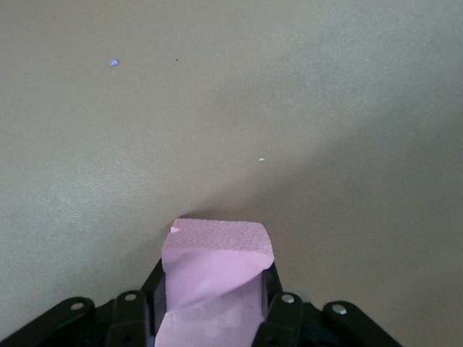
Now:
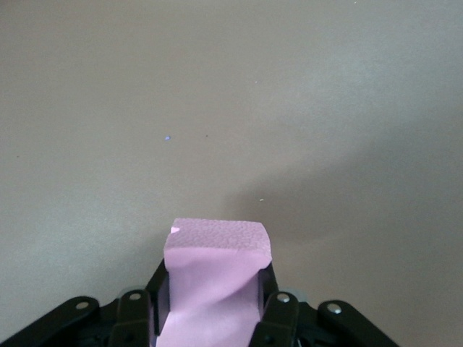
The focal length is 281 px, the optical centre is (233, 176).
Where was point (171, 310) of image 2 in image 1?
moved
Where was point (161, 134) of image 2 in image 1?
[105, 56]
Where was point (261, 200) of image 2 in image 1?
[261, 160]
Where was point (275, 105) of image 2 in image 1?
[284, 12]
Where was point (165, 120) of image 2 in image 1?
[109, 33]
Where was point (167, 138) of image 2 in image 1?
[114, 63]
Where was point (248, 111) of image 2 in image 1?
[242, 20]
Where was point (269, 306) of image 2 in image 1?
on the gripper
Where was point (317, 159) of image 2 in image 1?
[346, 98]
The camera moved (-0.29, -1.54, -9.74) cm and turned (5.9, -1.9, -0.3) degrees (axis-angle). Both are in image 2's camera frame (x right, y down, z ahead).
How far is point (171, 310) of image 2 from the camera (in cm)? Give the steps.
In image 1: it moved, so can't triangulate
Estimated depth ≈ 13.9 cm
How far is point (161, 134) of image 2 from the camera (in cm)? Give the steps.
In image 1: (105, 56)
Lens distortion: small
With the camera's turn undone = (105, 56) rotated by (-5.9, 1.9, 0.3) degrees = (121, 90)
Disparity in y = 90 - 134 = -44 px
Pixels from centre = 90 - 176 = -86 px
Depth = (focal length * move down - pixels from centre * move ahead) / disparity = (281 * (-1.54) - (-86) * (-9.74)) / (-44) = (-432.74 - 837.64) / (-44) = -1270.38 / (-44) = 28.9 cm
